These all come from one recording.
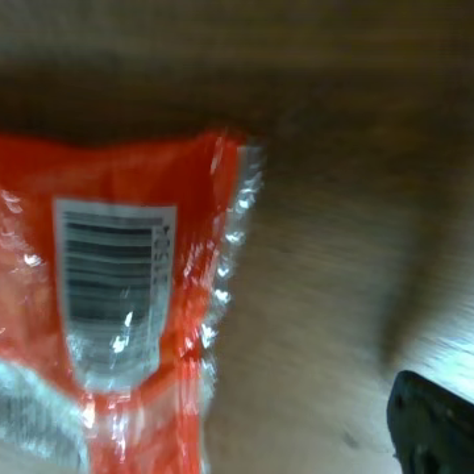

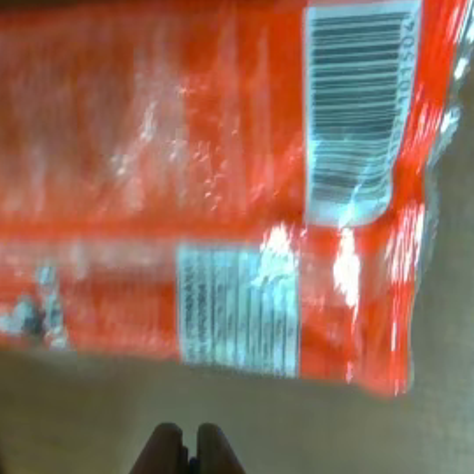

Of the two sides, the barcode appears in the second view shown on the right.
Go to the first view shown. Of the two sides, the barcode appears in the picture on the left.
